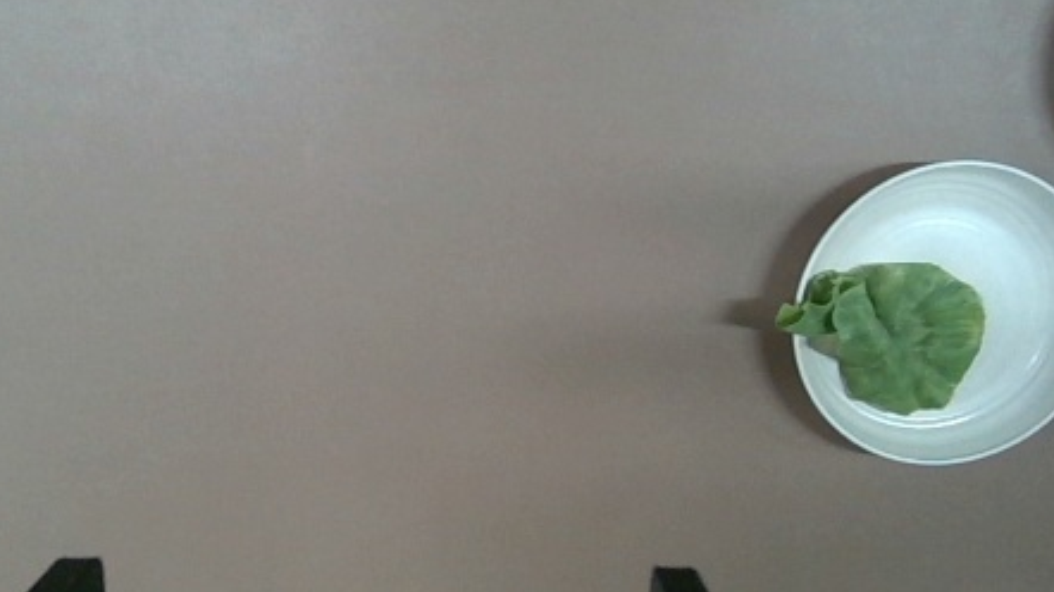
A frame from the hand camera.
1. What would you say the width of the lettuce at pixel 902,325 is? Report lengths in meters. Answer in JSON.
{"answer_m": 0.118}
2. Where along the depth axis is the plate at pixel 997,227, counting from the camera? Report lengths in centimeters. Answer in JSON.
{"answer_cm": 58.4}
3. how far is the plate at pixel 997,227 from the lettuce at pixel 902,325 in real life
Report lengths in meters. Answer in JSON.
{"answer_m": 0.087}
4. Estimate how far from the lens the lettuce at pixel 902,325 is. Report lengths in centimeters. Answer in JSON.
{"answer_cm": 58.4}
